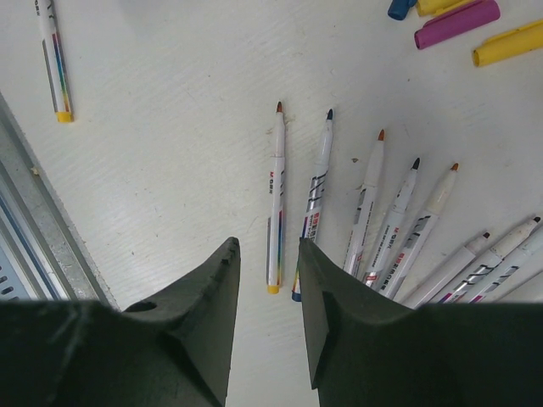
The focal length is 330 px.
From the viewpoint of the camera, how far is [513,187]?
20.1cm

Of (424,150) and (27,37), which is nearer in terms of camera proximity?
(424,150)

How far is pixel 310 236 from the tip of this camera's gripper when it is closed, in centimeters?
8.3

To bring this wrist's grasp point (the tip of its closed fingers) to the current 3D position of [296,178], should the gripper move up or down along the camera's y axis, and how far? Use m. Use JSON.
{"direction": "up", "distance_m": 0.037}

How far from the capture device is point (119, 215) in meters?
0.267

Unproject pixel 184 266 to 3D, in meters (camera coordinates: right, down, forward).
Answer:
(-0.070, 0.048, 0.263)

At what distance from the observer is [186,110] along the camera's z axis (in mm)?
237

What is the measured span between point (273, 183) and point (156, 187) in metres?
0.095

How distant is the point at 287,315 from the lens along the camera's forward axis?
25.2 centimetres

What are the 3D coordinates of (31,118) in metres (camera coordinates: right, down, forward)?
(-0.196, -0.071, 0.266)

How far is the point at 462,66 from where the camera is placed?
19.4 centimetres

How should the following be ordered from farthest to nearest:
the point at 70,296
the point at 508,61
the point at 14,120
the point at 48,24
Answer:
the point at 70,296, the point at 14,120, the point at 48,24, the point at 508,61

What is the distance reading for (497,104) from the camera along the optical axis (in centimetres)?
19.4

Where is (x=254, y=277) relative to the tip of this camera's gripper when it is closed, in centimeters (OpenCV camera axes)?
(-1.3, 3.7, 10.2)

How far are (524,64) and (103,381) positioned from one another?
0.244 metres

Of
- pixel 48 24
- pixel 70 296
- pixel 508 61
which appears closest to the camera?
pixel 508 61

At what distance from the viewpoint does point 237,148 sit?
0.768 ft

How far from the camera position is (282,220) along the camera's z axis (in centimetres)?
23.6

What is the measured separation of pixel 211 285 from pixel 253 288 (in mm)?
168

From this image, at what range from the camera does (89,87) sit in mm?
250

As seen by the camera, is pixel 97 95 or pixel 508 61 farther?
pixel 97 95

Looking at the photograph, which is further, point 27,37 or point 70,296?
point 70,296

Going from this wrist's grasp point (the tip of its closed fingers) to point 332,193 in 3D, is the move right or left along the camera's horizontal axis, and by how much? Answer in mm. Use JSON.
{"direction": "right", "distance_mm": 42}

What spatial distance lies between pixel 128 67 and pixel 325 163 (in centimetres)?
16.0

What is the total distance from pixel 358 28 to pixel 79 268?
0.293 meters

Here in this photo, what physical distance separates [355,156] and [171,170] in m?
0.134

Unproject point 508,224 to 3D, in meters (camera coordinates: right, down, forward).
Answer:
(0.148, 0.012, 0.205)
